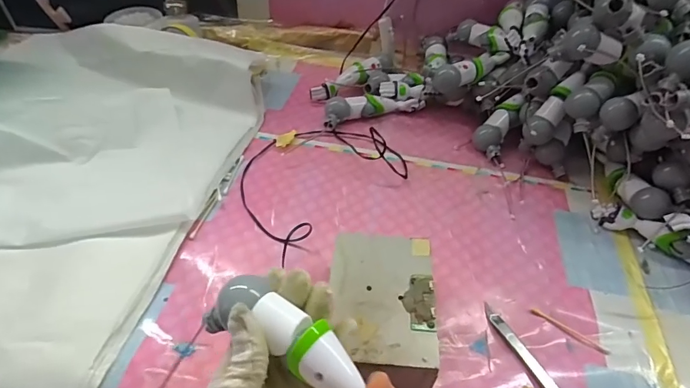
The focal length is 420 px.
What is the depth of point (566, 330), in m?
0.386
